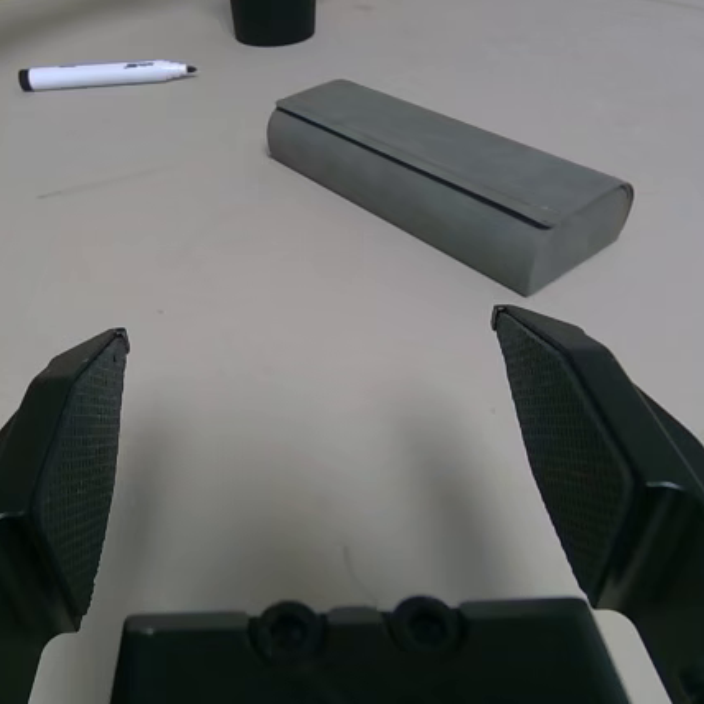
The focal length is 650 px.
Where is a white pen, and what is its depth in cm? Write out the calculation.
Pixel: (58, 78)
Endpoints: (18, 80), (194, 68)
Apparent span = sqrt((194 - 18)**2 + (80 - 68)**2) = 176 px
Actual span ~ 11.3 cm
Depth = focal length * actual span / apparent span = 650 * 11.3 / 176 = 41.7 cm
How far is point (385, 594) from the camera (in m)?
0.148
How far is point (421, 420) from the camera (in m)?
0.187
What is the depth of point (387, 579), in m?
0.151
